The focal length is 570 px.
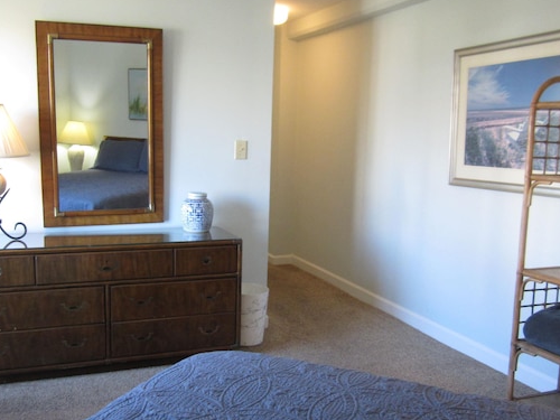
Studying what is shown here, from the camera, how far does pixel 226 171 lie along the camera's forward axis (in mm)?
3659

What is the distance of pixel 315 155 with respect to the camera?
5.26 meters

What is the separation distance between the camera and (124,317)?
9.96 ft

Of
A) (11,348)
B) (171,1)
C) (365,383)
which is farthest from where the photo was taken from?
(171,1)

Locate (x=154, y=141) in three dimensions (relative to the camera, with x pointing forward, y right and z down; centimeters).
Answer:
(341, -76, -41)

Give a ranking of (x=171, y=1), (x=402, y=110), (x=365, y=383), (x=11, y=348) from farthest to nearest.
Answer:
(x=402, y=110), (x=171, y=1), (x=11, y=348), (x=365, y=383)

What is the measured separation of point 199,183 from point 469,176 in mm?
1672

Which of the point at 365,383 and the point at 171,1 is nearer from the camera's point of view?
the point at 365,383

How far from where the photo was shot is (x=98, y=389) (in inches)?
113

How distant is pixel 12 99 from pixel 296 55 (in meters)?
2.98

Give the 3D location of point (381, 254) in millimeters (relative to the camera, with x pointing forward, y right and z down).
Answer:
(4412, 783, 348)

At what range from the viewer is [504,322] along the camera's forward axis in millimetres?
3285

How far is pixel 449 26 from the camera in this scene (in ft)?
12.0

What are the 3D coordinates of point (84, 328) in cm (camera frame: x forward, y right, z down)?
(297, -104, 63)

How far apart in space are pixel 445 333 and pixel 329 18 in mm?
2642

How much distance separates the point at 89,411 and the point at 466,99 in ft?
9.05

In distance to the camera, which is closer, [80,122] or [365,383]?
[365,383]

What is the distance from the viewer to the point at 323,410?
53.1 inches

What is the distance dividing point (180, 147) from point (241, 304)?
104 centimetres

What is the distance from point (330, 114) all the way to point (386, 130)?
0.83 m

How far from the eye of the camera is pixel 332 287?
16.4 ft

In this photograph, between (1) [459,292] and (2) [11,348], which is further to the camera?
(1) [459,292]

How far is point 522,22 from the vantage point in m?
3.15
